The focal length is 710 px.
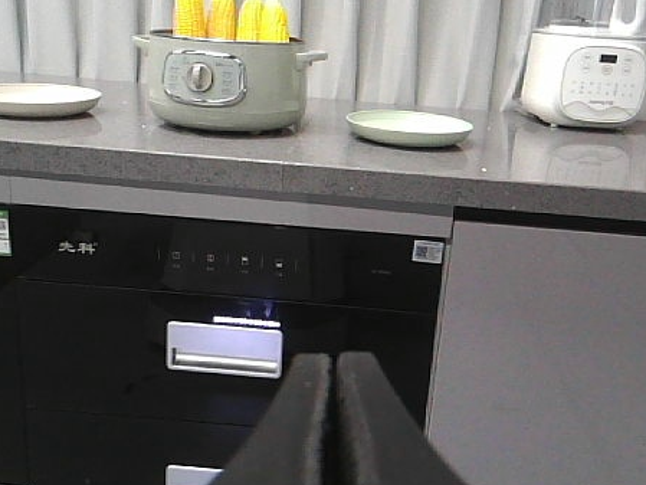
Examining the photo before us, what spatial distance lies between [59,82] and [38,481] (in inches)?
30.61

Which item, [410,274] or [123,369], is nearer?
[410,274]

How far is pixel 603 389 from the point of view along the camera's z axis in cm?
101.1

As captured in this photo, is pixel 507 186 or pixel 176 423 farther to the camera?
pixel 176 423

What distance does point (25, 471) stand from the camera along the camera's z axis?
1134 mm

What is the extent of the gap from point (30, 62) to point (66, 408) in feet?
2.753

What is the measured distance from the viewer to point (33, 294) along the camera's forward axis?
1.030 metres

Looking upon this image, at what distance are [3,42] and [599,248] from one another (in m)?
1.299

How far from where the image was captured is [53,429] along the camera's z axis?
1.105m

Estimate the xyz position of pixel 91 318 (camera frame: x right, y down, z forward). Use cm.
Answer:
(-33.1, 10.9, 103.7)

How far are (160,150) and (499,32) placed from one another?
0.842 m

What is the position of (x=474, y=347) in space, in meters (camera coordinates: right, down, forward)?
(0.212, 0.148, 1.006)

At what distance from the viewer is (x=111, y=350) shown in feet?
3.456

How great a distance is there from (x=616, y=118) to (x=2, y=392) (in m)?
1.128

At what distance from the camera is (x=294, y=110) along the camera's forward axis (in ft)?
3.570

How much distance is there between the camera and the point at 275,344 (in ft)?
3.385

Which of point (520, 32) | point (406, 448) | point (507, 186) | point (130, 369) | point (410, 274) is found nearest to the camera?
point (406, 448)

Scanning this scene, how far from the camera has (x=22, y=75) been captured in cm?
154.4

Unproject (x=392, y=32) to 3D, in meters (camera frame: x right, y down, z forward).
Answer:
(0.144, -0.440, 1.487)

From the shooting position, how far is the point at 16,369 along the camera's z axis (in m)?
1.073

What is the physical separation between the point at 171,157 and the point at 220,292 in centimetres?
20.4

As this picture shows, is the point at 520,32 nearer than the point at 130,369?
No

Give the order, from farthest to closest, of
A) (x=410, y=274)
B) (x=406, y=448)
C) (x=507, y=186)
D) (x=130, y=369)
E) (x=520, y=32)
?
1. (x=520, y=32)
2. (x=130, y=369)
3. (x=410, y=274)
4. (x=507, y=186)
5. (x=406, y=448)
